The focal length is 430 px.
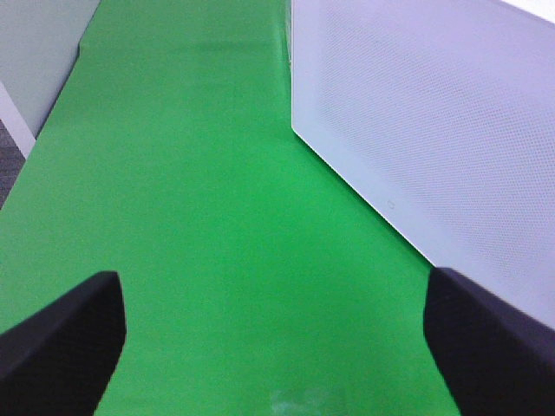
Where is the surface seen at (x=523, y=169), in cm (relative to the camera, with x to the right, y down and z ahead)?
(16.7, -1.3, 29.2)

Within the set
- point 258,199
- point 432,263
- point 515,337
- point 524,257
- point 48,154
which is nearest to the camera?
point 515,337

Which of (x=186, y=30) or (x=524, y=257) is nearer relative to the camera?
(x=524, y=257)

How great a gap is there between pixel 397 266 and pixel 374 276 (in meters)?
0.027

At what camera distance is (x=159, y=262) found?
445 millimetres

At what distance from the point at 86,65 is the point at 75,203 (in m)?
0.297

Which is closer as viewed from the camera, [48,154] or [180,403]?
[180,403]

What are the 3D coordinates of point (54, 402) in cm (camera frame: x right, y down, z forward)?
(-4.4, 4.2, 8.5)

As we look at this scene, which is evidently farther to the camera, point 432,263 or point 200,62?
point 200,62

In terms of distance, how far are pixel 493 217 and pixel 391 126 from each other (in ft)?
0.379

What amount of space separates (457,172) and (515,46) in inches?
4.33

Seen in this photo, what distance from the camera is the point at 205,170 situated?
1.742 feet

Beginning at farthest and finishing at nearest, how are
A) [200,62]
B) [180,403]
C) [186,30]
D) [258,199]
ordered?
[186,30] > [200,62] > [258,199] > [180,403]

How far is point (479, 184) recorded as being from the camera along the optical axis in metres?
0.331

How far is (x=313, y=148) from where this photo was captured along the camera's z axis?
53.5cm

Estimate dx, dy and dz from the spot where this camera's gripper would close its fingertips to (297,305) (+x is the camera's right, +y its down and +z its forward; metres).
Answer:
(0.021, 0.079, 0.287)

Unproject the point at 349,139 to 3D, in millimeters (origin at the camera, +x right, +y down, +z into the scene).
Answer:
(78, -54, 458)

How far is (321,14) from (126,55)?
41.7 cm

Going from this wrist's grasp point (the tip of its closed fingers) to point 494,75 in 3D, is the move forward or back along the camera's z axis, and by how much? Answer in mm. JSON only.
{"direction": "forward", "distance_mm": 161}

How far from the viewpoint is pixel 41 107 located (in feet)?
2.010

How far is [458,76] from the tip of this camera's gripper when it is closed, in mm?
253

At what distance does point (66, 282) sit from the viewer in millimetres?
432

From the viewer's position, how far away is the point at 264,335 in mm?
389

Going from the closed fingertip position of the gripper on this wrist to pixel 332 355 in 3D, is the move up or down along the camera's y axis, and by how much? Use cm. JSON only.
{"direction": "down", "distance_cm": 11.4}

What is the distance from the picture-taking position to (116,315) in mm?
115

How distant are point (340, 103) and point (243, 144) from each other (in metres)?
0.162

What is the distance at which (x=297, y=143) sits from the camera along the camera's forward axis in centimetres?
55.8
